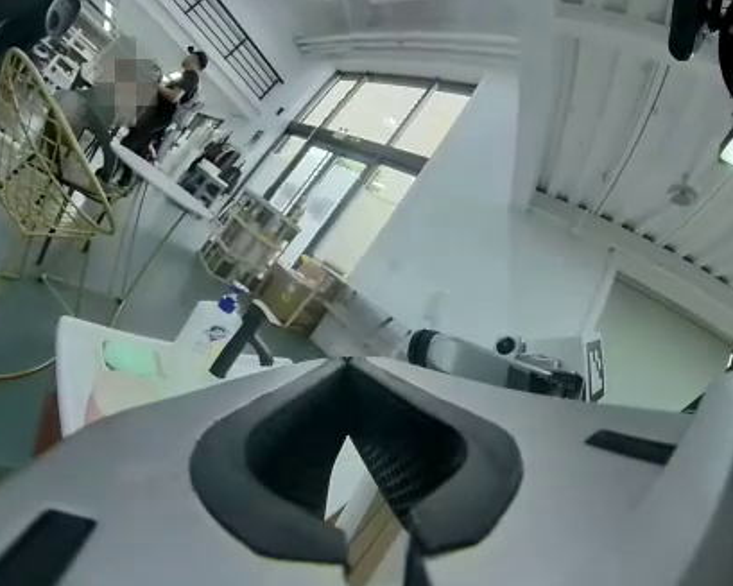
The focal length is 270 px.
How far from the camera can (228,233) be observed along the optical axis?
235.6 cm

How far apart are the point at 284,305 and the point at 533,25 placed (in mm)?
2754

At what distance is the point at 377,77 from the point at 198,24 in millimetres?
3774

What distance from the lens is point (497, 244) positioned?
2.62 meters

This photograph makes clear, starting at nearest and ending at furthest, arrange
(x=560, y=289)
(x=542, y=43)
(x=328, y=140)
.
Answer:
1. (x=542, y=43)
2. (x=560, y=289)
3. (x=328, y=140)

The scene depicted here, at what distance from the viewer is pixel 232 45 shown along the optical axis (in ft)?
11.62

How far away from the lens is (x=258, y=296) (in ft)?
8.65

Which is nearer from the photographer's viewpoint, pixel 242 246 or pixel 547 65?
pixel 547 65

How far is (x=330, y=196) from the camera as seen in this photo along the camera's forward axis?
3.94 metres

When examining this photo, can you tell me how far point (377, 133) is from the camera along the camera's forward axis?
3.93 metres

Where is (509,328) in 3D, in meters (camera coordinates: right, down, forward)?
(1.312, 0.366, 2.433)

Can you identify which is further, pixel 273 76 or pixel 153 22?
pixel 273 76

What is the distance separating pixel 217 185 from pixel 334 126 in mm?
2406

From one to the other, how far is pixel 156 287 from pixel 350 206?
281.6 centimetres

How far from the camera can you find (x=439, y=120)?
11.693 feet

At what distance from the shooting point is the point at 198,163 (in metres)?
3.78

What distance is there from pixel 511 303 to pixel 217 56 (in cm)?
629.1

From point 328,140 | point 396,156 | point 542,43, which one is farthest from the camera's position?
point 328,140

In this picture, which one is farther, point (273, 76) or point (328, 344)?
point (273, 76)

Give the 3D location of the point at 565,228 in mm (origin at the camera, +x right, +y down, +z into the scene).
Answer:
(2004, -546, 2376)

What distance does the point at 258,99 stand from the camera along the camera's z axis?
4.68 m

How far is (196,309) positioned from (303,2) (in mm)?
6710

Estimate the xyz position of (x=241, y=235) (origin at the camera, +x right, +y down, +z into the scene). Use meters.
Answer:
(-1.161, -0.499, 2.303)
